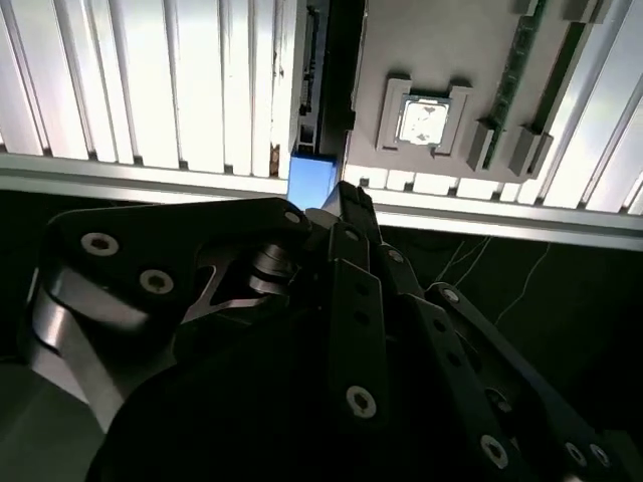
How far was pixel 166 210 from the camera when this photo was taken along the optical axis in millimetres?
91

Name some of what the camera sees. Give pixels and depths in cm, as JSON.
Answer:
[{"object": "disk", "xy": [309, 178], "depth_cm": 17.9}, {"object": "tabletop", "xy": [151, 80], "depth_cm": 31.1}, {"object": "fixture plate", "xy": [451, 40], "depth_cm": 28.1}]

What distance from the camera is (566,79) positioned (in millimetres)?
282

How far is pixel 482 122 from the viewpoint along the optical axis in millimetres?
306

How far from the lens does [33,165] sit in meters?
0.354

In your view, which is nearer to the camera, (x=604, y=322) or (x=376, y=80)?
(x=376, y=80)

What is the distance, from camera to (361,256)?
11.5 centimetres

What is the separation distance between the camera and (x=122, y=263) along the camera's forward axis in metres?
0.072

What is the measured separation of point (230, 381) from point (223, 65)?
291mm

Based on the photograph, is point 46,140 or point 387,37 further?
point 46,140

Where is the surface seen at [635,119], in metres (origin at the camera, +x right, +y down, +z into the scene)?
(0.252, -0.095, 0.313)

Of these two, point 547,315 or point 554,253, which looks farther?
point 547,315

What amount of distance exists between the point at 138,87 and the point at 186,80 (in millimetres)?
40

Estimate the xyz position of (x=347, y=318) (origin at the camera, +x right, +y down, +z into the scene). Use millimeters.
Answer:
(6, 16, 82)

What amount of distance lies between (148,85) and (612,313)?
1787mm

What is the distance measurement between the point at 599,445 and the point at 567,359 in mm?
1908

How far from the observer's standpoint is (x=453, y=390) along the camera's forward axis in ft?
0.248

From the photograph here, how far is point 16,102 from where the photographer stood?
324 millimetres
